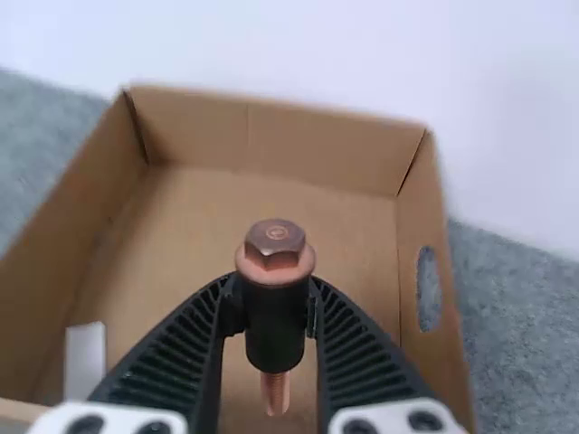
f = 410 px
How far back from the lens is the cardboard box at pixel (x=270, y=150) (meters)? 0.275 m or so.
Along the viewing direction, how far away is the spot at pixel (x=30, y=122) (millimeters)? It's 322 mm away.
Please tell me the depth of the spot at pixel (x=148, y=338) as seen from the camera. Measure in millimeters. The camera is 94 mm from the spot at pixel (x=148, y=338).
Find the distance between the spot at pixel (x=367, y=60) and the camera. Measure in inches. Roughly 9.3 in from the viewpoint.
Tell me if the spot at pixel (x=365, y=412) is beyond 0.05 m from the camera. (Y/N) Y.
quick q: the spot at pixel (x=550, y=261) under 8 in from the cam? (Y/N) N.
